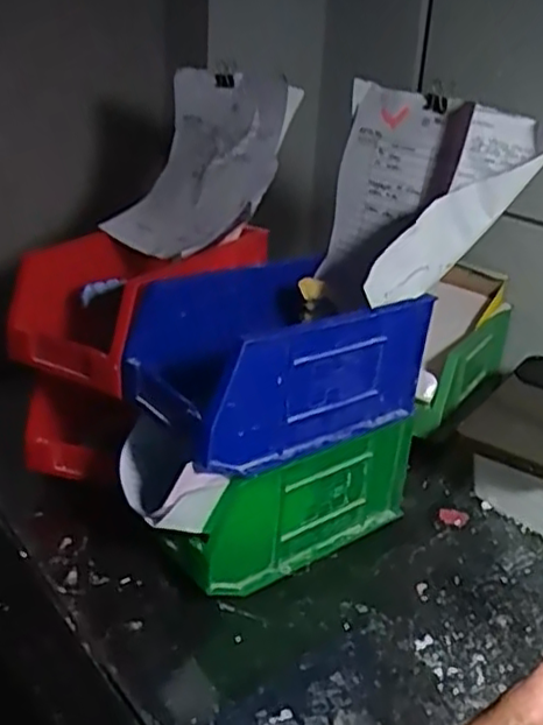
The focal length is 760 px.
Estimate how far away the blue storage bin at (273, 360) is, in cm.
47.7
